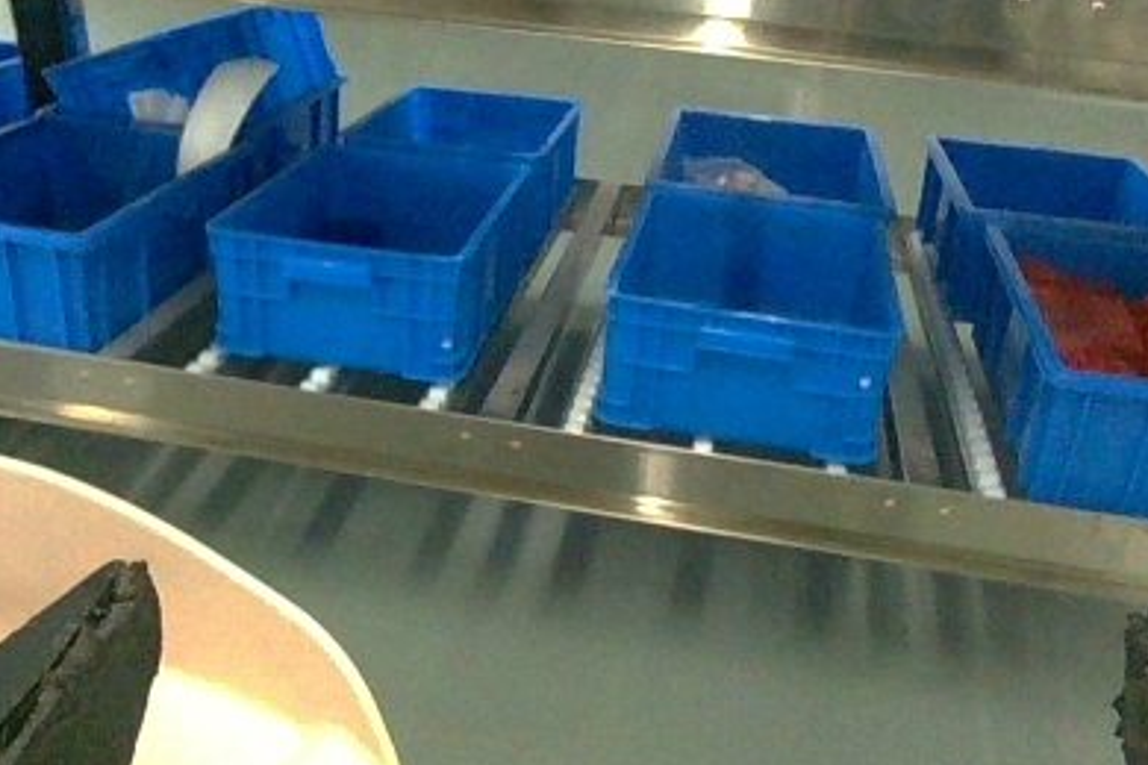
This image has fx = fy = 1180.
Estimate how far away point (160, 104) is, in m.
1.80
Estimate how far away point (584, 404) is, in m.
1.50
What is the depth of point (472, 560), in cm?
158.7
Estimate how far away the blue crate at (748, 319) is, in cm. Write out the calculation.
Physical size ≈ 30.8 cm
Opposite edges: (612, 297), (896, 344)
Size in pixels = √((896 - 612)² + (344 - 297)²) = 288 px
Distance from the camera = focal length × physical size / size in pixels = 1180 × 30.8 / 288 = 126.2 cm
